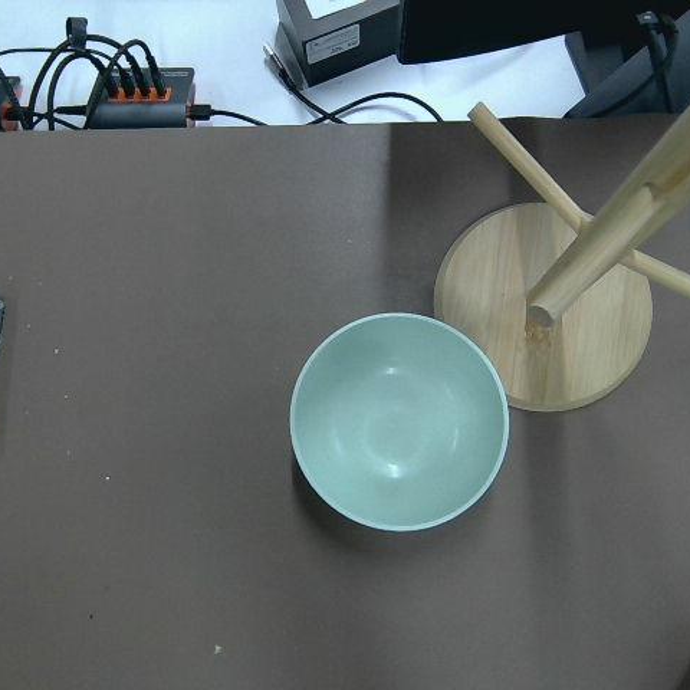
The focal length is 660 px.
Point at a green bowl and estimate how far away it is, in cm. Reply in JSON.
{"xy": [397, 401], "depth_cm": 45.8}
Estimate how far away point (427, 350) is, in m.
0.440
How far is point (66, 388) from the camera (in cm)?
48.5
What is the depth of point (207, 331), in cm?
48.8
